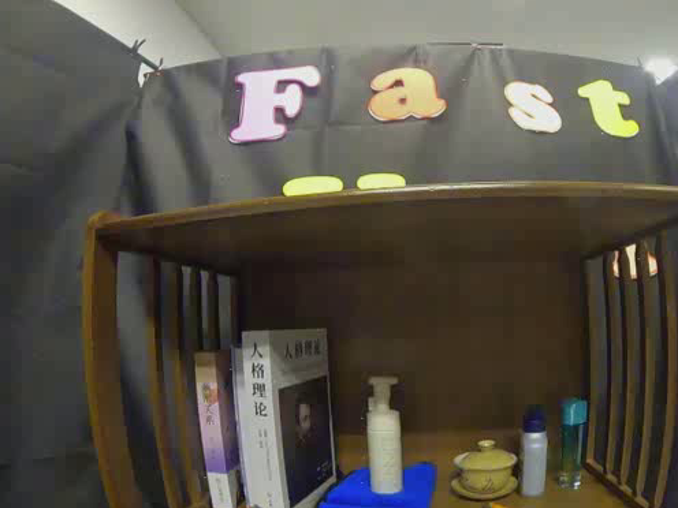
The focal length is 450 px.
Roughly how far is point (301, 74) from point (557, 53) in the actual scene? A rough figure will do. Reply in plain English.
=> 0.98 m or so.
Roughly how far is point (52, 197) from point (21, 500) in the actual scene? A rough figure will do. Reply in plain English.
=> 0.82 m or so.
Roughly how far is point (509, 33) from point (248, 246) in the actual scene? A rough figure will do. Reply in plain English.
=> 2.71 m or so.
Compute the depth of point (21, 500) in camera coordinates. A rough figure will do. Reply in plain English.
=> Estimated at 0.61 m.
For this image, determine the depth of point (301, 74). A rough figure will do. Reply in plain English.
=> Maybe 1.47 m.
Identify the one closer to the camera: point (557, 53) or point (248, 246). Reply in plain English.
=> Point (248, 246) is the nearer one.
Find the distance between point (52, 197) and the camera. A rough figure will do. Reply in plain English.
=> The camera is 0.98 m from point (52, 197).
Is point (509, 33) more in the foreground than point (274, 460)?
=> nope
